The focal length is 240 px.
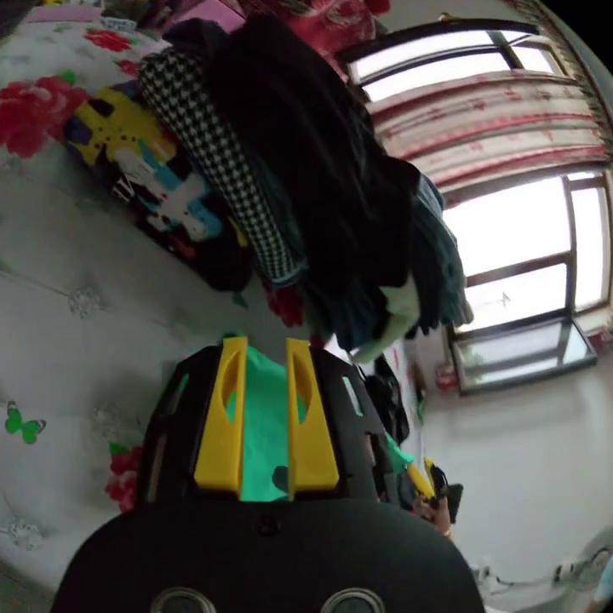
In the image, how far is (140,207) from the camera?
0.229 metres

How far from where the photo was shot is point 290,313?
1.726 feet

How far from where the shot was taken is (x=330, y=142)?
240 millimetres

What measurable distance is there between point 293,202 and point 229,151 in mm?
95

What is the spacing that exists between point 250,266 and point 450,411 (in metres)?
2.465

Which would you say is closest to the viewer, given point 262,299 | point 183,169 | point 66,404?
point 66,404

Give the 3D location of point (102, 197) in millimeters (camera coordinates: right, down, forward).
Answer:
(-251, -153, 219)

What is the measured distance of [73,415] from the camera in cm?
13.5

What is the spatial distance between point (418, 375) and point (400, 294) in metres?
2.113

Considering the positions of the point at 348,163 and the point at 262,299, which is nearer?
the point at 348,163

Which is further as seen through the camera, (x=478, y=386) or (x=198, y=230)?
(x=478, y=386)

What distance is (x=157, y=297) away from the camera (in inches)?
10.36

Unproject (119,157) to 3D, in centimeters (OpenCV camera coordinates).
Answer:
(-18.9, -17.1, 17.9)

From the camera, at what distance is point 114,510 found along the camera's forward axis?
0.405ft

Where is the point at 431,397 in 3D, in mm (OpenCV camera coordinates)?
(1346, 900, 2237)

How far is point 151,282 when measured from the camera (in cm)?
26.1

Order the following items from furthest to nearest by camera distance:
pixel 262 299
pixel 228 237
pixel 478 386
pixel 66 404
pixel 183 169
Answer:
pixel 478 386 → pixel 262 299 → pixel 228 237 → pixel 183 169 → pixel 66 404

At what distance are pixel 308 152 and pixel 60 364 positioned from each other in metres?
0.321

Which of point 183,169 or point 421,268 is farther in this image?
point 421,268

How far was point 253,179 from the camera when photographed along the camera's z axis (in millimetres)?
250

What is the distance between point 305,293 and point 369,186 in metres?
0.329

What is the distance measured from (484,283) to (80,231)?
2.565 metres

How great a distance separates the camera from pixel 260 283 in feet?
1.522
